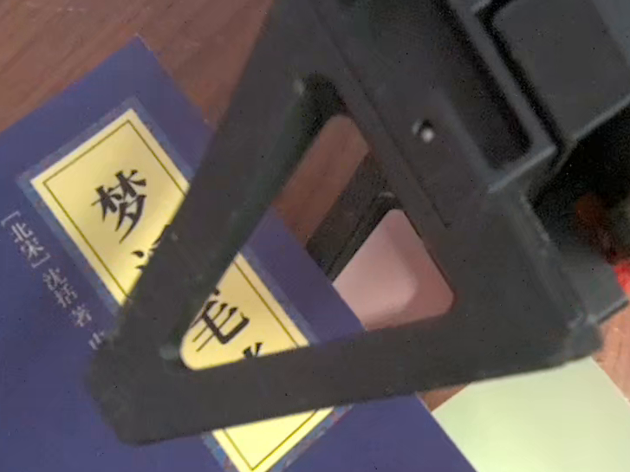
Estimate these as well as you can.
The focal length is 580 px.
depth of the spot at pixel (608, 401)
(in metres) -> Looks like 0.178 m.
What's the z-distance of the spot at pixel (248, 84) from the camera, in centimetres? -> The depth is 10.1 cm.
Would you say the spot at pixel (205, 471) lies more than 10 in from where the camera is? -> no
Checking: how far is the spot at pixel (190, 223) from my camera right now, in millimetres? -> It's 108 mm away.
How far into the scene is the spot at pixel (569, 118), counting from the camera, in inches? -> 2.9 in.
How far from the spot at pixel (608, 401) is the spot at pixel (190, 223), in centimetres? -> Estimated: 14.8 cm.
